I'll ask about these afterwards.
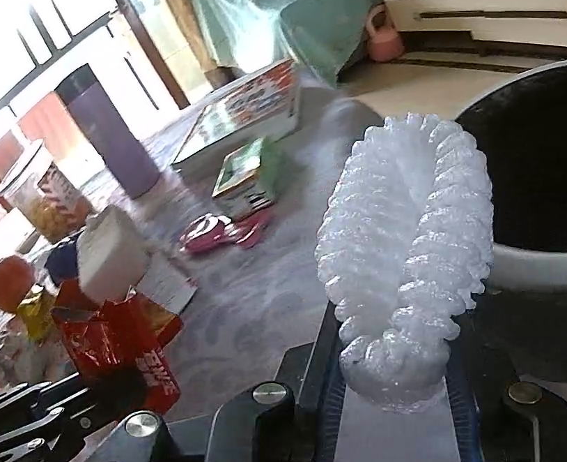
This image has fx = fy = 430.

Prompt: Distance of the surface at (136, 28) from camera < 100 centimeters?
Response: Nope.

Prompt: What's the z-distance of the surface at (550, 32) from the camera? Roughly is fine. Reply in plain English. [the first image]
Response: Depth: 104 centimeters.

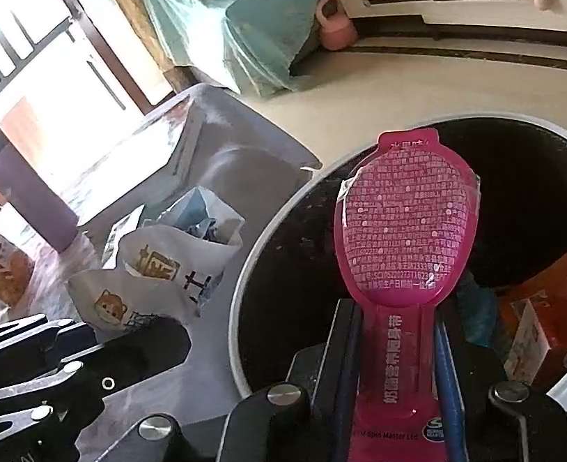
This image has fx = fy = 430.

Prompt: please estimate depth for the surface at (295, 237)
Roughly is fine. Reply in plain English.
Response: About 26 centimeters from the camera.

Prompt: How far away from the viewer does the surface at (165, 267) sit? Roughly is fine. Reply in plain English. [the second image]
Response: Around 16 centimeters.

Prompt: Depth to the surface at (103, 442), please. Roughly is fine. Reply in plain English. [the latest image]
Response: Estimated at 26 centimeters.

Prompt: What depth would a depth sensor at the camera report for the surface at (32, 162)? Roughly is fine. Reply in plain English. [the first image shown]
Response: I'd say 54 centimeters.

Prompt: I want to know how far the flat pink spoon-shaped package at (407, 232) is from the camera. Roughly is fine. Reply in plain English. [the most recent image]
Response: The flat pink spoon-shaped package at (407, 232) sits about 12 centimeters away.

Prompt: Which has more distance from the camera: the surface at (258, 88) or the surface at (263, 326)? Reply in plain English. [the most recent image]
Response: That's the surface at (258, 88).

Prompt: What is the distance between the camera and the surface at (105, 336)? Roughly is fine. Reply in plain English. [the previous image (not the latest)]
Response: I'd say 22 centimeters.

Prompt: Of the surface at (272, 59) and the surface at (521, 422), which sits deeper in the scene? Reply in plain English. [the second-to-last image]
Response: The surface at (272, 59) lies farther out.

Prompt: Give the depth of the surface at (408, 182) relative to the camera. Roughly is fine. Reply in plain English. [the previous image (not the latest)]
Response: It's 13 centimeters away.

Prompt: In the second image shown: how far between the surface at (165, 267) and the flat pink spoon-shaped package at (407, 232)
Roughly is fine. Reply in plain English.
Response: Roughly 9 centimeters.

